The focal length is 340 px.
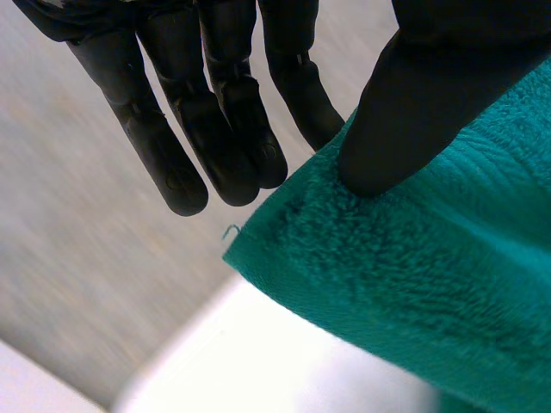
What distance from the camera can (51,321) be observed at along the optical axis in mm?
539

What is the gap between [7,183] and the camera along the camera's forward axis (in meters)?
0.504

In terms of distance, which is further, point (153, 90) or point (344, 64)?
point (344, 64)

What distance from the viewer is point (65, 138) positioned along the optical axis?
0.526m

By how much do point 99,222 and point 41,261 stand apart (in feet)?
0.336

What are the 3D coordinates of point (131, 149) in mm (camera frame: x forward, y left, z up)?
(559, 241, 100)

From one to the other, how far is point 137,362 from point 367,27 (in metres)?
0.783

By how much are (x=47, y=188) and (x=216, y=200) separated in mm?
265

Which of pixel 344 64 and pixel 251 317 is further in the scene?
pixel 344 64

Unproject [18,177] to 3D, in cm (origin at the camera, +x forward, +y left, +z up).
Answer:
(50.9, 39.2, 4.8)

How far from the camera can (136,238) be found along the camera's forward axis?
0.572 meters

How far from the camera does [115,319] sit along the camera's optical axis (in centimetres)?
57.2

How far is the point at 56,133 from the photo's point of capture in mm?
521

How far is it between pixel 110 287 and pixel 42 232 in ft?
0.445

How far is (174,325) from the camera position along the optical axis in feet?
1.989

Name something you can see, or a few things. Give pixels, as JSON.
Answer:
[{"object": "towel", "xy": [413, 284]}]

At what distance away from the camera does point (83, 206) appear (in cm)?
54.2
